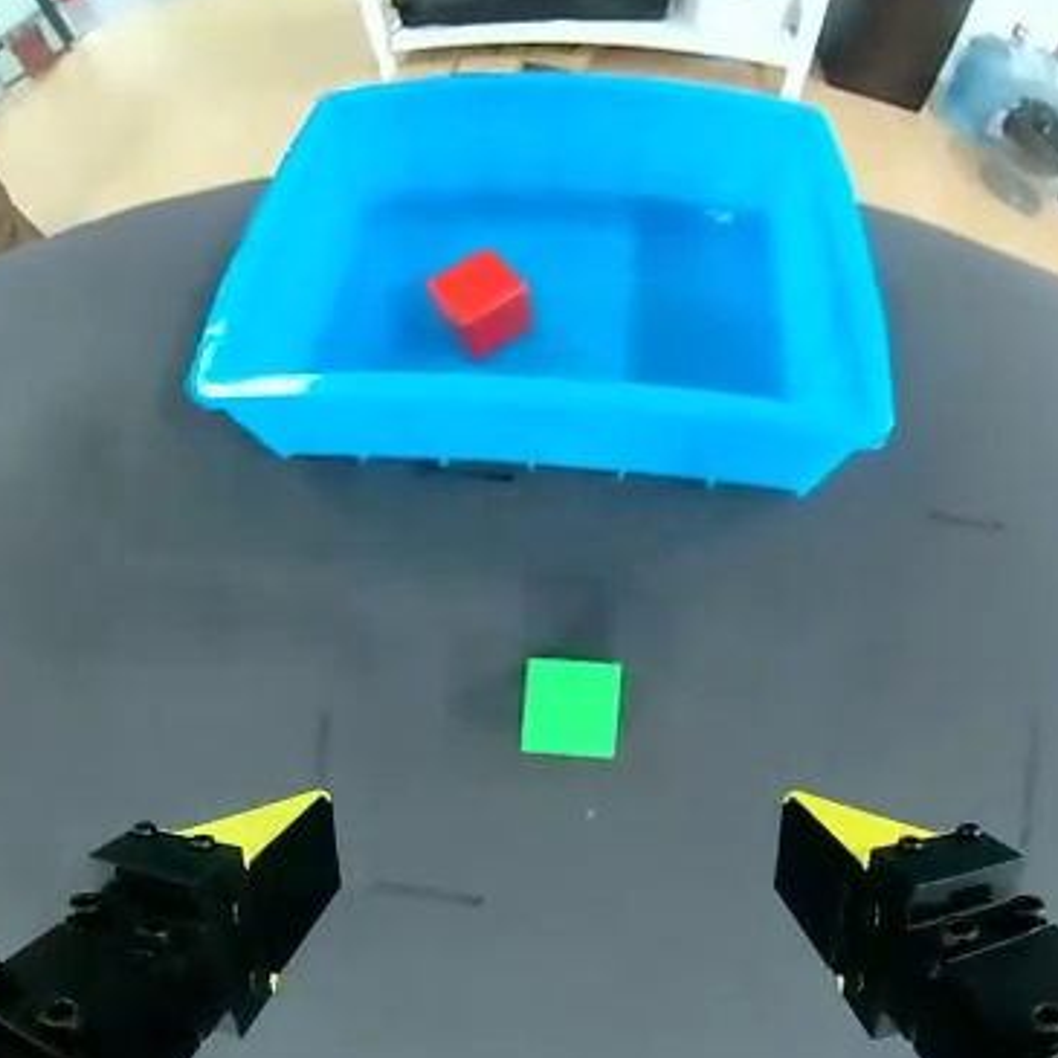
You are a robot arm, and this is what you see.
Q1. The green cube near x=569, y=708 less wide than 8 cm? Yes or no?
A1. yes

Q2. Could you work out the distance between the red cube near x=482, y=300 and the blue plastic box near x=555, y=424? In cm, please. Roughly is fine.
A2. approx 7 cm

